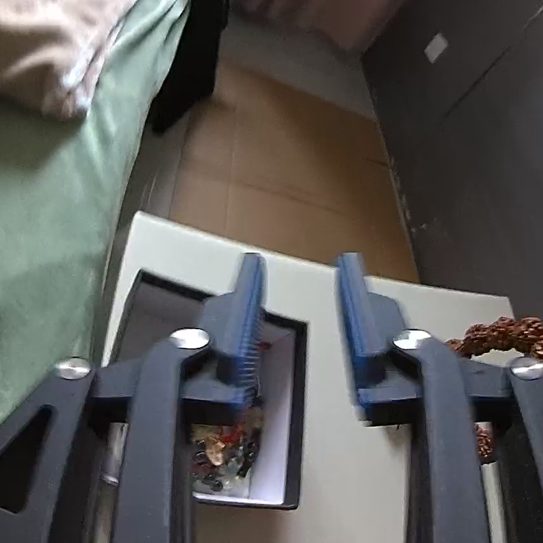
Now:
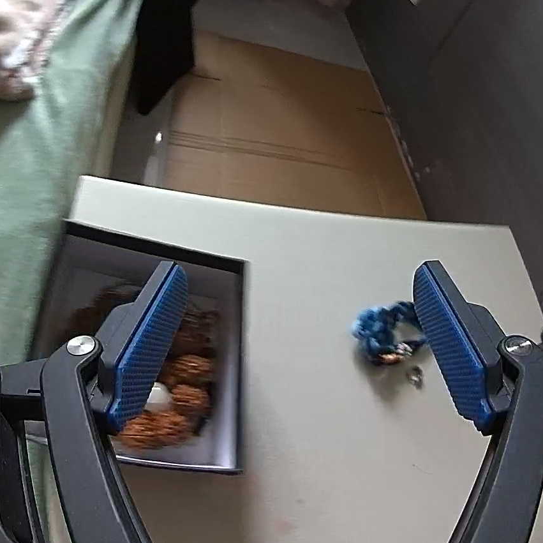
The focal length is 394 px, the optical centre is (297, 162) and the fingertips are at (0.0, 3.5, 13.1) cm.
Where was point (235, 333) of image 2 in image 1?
[293, 385]
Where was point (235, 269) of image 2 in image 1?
[297, 328]
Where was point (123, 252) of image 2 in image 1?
[181, 300]
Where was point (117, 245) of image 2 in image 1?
[177, 294]
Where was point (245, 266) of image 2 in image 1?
[307, 327]
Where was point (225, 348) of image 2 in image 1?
[277, 396]
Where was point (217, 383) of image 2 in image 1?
[265, 429]
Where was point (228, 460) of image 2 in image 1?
[278, 497]
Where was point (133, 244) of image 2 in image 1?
[190, 293]
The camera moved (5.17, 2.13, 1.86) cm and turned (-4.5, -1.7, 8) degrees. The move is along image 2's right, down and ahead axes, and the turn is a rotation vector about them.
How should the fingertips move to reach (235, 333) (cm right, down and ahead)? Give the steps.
Same point in image 1: (293, 385)
Lens distortion: too large to triangulate
Depth by eye ~ 18.6 cm
Right of the camera ~ -3.2 cm
Down from the camera ~ 8.7 cm
Offset = (right, down, depth) - fingertips = (-3.2, 8.7, 18.6) - (0.0, 3.5, 13.1) = (-3.2, 5.2, 5.5) cm
Between the fingers? no
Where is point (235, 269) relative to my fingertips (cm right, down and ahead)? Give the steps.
Same point in image 1: (297, 328)
Lens distortion: small
With the camera's turn undone = (297, 328) rotated by (4.5, 1.7, -8) degrees = (329, 291)
Parallax in x = 329 - 235 = 94 px
Pixels from centre = 329 - 297 = 32 px
Depth = (focal length * move right - pixels from centre * move ahead) / parallax = (394 * 5.17 - 32 * 1.86) / 94 = (2036.98 - 59.52) / 94 = 1977.46 / 94 = 21.0 cm
Right of the camera ~ -3.5 cm
Down from the camera ~ 5.9 cm
Offset = (right, down, depth) - fingertips = (-3.5, 5.9, 21.0) - (0.0, 3.5, 13.1) = (-3.5, 2.4, 7.9) cm
Between the fingers? no
